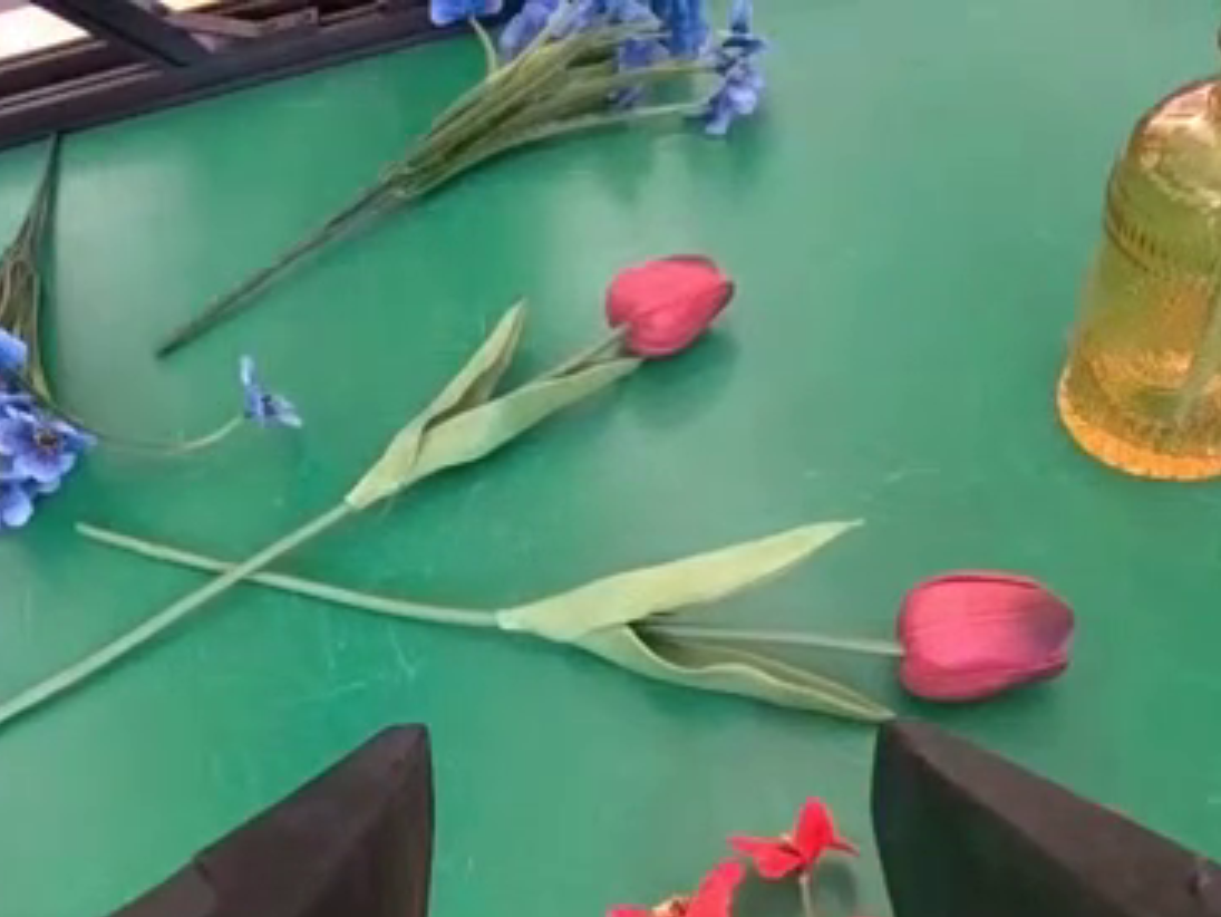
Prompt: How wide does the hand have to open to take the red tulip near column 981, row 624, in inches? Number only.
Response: 1.7

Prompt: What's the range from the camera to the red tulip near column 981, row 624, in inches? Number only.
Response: 11.1

